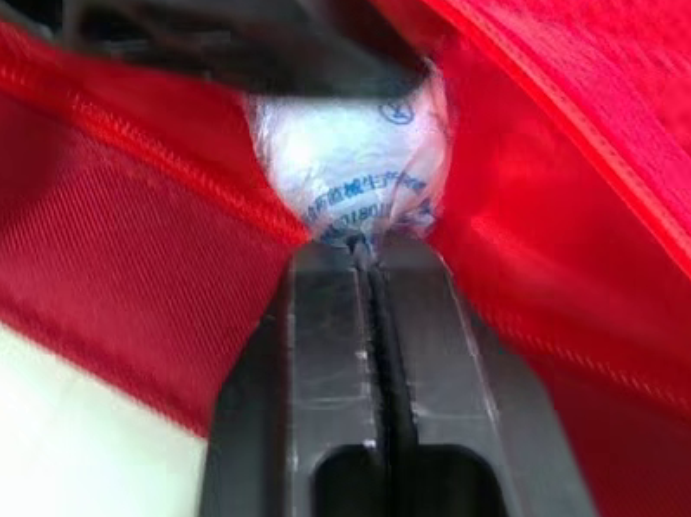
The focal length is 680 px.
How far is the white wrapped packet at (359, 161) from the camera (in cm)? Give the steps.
Actual size: about 2.5 cm
Endpoints: (267, 176), (447, 148)
Size in the image = sqrt((447 - 267)^2 + (176 - 148)^2) = 182 px
Depth = focal length * actual size / size in the image = 680 * 2.5 / 182 = 9.3 cm
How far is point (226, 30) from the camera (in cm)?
7.9
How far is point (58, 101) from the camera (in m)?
0.115
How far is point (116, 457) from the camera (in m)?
0.102
